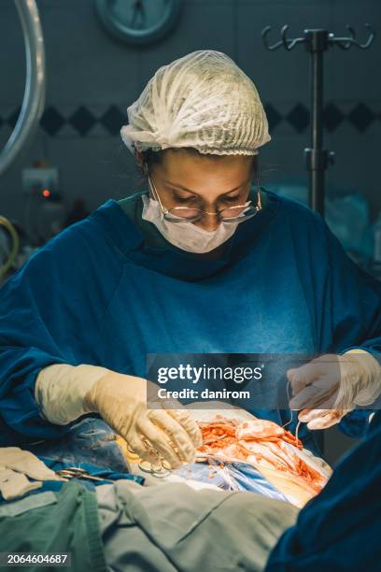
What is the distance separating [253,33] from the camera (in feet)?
8.79

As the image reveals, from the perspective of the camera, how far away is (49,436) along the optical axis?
59.8 inches

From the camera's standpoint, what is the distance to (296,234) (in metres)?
1.77

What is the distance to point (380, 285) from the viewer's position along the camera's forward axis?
5.91 feet

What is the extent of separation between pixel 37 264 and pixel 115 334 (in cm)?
21

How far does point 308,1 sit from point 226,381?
1440 millimetres

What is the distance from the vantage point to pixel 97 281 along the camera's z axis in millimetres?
1617

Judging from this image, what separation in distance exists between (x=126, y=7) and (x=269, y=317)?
1420mm

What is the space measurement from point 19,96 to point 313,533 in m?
2.14

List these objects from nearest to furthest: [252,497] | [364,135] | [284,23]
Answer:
1. [252,497]
2. [284,23]
3. [364,135]

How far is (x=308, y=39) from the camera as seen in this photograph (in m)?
2.03

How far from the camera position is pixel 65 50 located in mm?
2379

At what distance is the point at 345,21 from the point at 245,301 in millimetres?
1244

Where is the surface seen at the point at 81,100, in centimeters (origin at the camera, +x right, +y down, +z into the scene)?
(-35, -60, 269)

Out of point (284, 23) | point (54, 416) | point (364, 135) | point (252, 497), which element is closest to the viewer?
point (252, 497)

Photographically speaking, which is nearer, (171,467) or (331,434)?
(171,467)

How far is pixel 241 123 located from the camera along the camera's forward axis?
4.99 ft

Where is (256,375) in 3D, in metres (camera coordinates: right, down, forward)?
(0.12, 0.17, 1.53)

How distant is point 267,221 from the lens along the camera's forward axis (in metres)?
1.75

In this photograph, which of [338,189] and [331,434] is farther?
[338,189]

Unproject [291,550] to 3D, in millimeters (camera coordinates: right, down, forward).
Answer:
(129, 338, 1052)

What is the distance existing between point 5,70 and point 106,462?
1383 mm

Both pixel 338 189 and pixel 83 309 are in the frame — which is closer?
pixel 83 309
